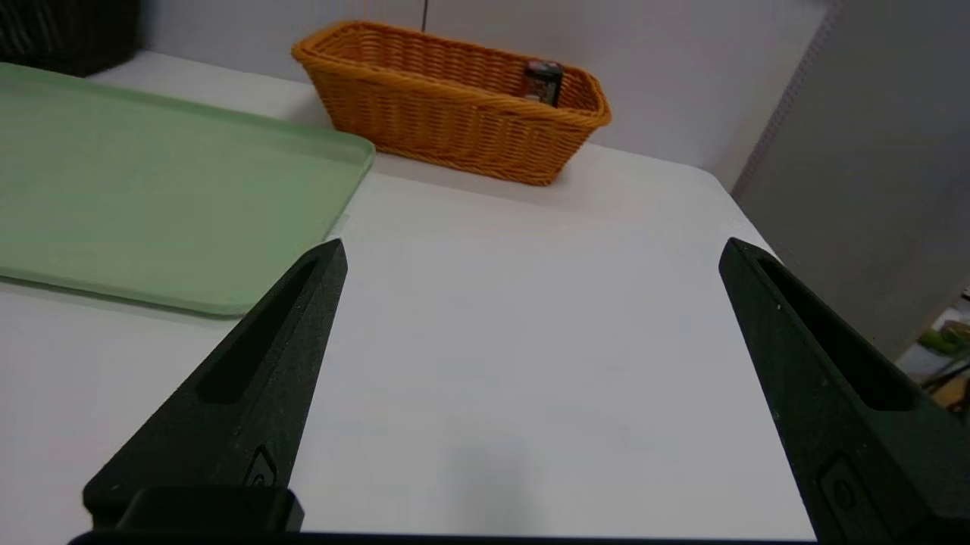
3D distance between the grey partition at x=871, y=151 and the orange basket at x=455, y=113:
61.2 centimeters.
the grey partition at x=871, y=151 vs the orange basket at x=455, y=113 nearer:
The orange basket.
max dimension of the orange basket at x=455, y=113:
26.5 centimeters.
